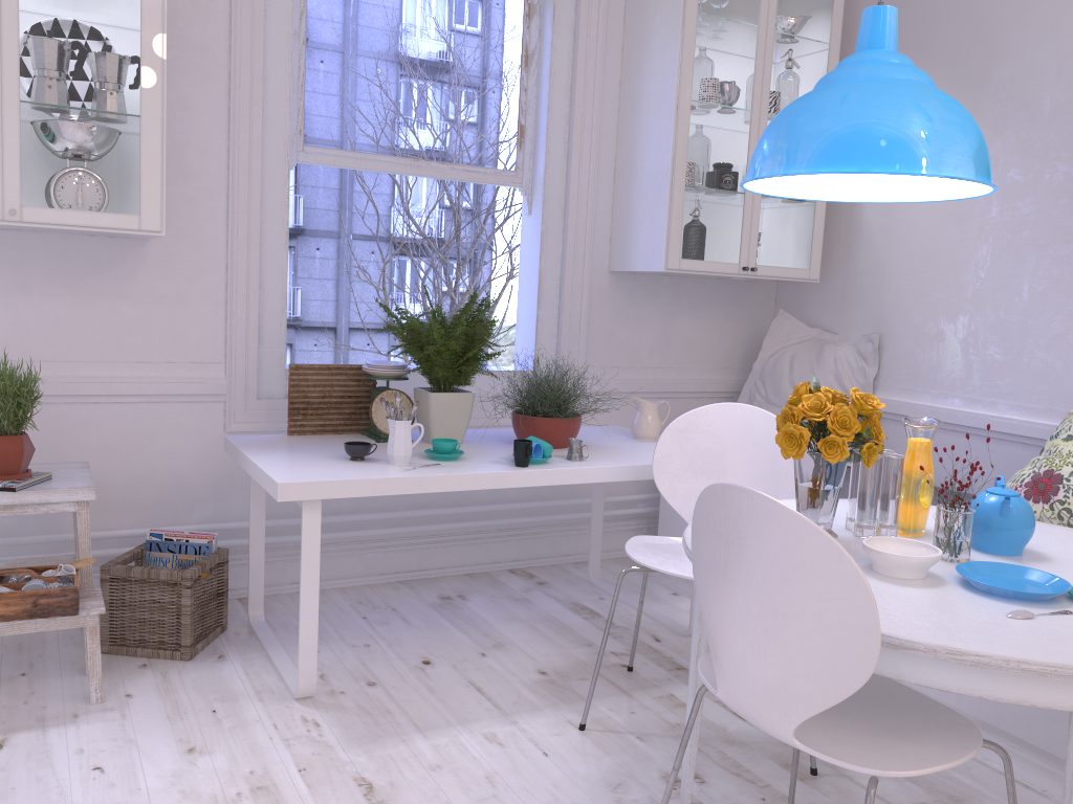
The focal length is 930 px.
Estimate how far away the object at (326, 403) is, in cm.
311.6
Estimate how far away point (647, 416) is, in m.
3.33
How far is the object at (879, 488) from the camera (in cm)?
210.7
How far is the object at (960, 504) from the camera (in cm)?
191.5
